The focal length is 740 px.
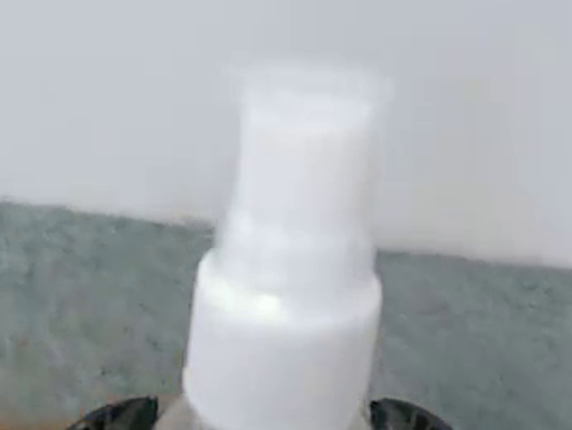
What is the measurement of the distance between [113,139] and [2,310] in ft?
0.33

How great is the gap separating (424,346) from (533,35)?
5.80 inches

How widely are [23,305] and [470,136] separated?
233 mm

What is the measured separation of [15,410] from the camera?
313 millimetres

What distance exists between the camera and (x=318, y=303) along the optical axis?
4.22 inches

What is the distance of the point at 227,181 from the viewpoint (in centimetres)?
39.8

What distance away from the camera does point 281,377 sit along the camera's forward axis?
4.20 inches

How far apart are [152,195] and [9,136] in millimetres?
78

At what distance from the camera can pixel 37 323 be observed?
1.158 ft

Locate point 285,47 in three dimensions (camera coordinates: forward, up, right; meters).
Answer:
(0.344, 0.076, 0.000)

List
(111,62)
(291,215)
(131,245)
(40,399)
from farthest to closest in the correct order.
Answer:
1. (131,245)
2. (111,62)
3. (40,399)
4. (291,215)

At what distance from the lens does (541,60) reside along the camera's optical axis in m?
0.34

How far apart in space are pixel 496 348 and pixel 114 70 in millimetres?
221

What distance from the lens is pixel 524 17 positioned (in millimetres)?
330

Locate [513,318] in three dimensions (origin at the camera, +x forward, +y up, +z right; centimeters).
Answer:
(36.0, -5.0, 11.1)

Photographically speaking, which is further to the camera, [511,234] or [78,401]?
[511,234]

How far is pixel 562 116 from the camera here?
1.191ft

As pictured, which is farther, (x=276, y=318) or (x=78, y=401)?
(x=78, y=401)

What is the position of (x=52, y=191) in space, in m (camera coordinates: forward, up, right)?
(0.408, 0.013, -0.127)

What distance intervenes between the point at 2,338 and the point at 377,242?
0.20 m

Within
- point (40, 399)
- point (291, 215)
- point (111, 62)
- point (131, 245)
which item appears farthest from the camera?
point (131, 245)

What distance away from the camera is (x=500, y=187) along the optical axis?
39.4cm

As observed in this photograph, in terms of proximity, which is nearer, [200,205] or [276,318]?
[276,318]
